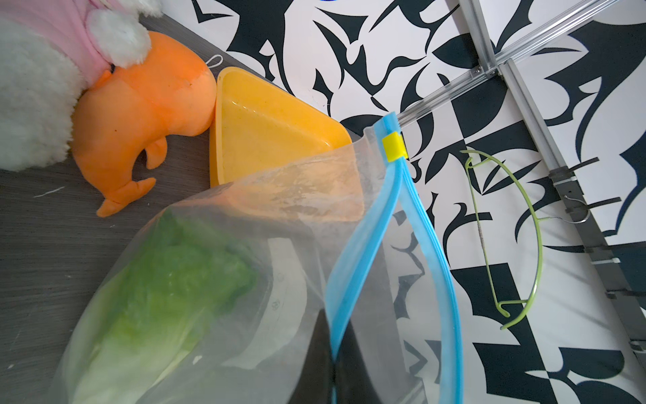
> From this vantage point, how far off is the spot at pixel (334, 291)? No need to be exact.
75 millimetres
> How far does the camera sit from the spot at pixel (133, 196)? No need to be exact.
272 millimetres
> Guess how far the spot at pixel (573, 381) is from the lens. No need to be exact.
445 millimetres
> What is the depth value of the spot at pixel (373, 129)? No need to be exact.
110 millimetres
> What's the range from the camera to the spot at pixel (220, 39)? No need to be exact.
457 millimetres
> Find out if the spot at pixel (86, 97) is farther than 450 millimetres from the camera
no
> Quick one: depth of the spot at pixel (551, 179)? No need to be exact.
511 millimetres
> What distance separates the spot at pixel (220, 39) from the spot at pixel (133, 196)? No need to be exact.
348 millimetres
